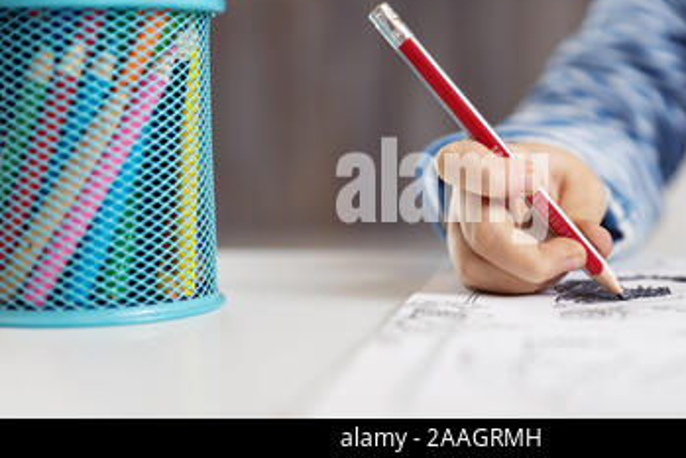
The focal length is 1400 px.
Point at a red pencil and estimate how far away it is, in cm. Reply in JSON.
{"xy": [484, 134], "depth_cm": 50.0}
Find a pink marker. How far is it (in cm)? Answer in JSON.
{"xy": [97, 187], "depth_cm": 47.0}
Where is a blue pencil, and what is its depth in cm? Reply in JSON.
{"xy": [105, 232], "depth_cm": 47.3}
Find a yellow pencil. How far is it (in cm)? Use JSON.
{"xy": [189, 175], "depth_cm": 49.0}
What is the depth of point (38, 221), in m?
0.47
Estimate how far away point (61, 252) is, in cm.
47.3
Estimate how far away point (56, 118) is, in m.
0.47
